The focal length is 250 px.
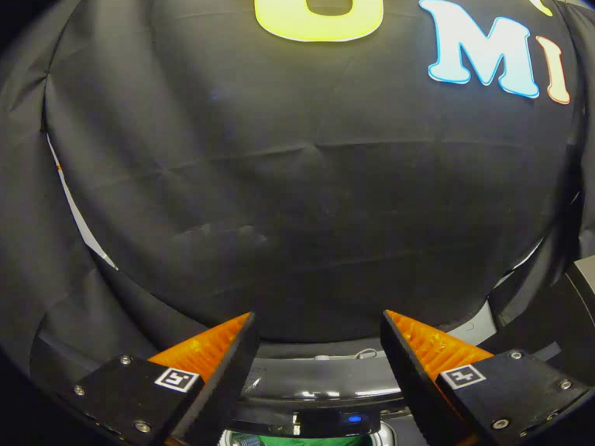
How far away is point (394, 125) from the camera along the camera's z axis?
51.1 cm

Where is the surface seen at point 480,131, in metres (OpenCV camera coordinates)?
(0.474, -0.277, 0.495)

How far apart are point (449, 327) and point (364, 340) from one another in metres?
0.414

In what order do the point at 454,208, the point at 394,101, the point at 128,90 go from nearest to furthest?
the point at 128,90 → the point at 394,101 → the point at 454,208

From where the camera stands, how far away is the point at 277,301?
743mm

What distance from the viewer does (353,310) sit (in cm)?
81.4

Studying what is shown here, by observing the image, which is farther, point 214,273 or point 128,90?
point 214,273

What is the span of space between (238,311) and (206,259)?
238mm

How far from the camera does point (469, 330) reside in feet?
2.820

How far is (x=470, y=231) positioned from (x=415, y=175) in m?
0.320

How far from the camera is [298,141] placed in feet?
1.716

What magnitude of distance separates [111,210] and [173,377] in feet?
1.869

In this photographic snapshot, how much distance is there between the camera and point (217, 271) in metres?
0.639

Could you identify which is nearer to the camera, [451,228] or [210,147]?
[210,147]

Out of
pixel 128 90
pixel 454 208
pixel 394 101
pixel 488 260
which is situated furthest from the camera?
pixel 488 260

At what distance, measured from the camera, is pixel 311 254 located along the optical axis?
67.3 centimetres

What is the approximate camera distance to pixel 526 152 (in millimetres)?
503

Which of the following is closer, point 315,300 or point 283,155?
point 283,155

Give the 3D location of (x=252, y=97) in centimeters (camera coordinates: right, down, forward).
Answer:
(-10.0, -29.4, 45.7)

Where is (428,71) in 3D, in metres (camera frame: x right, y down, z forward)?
(0.295, -0.407, 0.430)

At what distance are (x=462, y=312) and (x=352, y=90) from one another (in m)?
1.115

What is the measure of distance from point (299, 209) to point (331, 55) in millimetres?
417

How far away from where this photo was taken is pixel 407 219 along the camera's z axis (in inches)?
25.24
